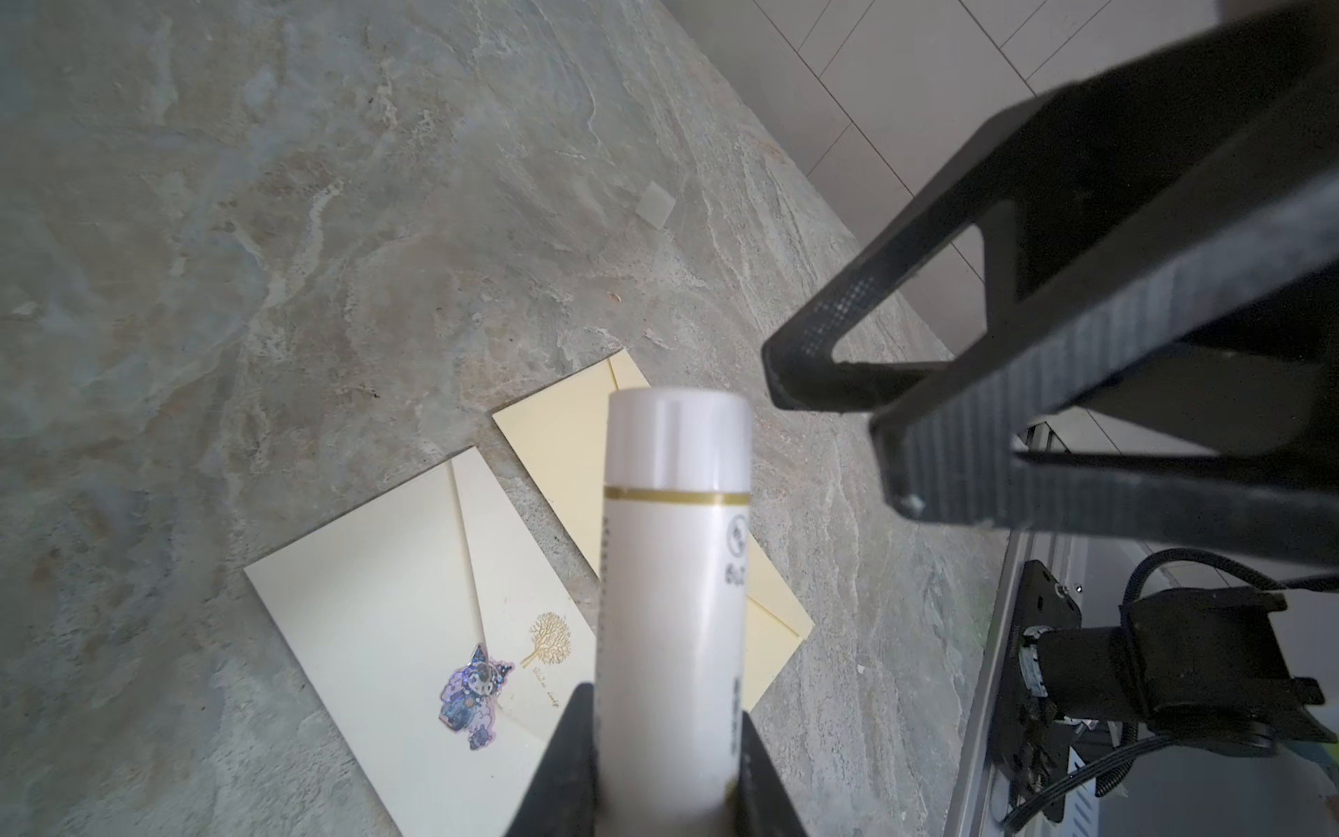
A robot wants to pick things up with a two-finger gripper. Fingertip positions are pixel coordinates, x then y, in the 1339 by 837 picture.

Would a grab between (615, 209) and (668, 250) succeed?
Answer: No

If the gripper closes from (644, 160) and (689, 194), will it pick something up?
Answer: No

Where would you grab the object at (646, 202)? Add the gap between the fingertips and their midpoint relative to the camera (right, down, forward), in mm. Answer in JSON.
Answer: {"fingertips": [[631, 188], [679, 222]], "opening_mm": 48, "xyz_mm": [7, -191, 401]}

